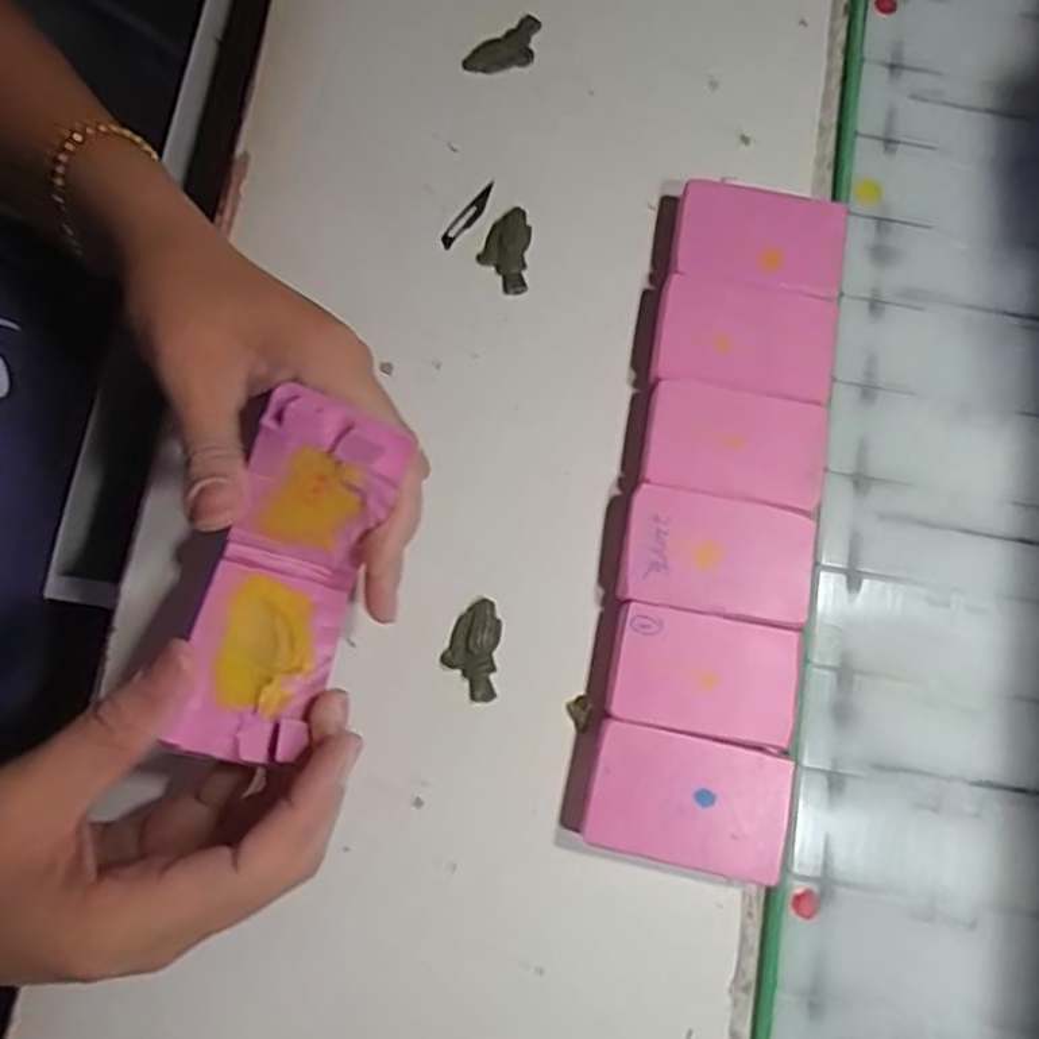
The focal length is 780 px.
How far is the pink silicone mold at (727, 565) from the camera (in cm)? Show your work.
Edge pixels: (623, 540), (812, 573)
Actual span ≈ 7.4 cm
Span in the image = √((812 − 623)² + (573 − 540)²) = 192 px
Distance from the camera = focal length × actual span / span in the image = 780 × 7.4 / 192 = 30.1 cm
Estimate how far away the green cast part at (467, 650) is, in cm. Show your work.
Edge pixels: (482, 597), (473, 703)
Actual span ≈ 4.1 cm
Span in the image = √((482 − 473)² + (703 − 597)²) = 106 px
Distance from the camera = focal length × actual span / span in the image = 780 × 4.1 / 106 = 30.2 cm
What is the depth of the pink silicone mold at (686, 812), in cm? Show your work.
Edge pixels: (587, 780), (787, 825)
Actual span ≈ 7.5 cm
Span in the image = √((787 − 587)² + (825 − 780)²) = 205 px
Distance from the camera = focal length × actual span / span in the image = 780 × 7.5 / 205 = 28.5 cm
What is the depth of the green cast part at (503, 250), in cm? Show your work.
Edge pixels: (516, 206), (509, 295)
Actual span ≈ 3.8 cm
Span in the image = √((516 − 509)² + (295 − 206)²) = 89 px
Distance from the camera = focal length × actual span / span in the image = 780 × 3.8 / 89 = 33.3 cm
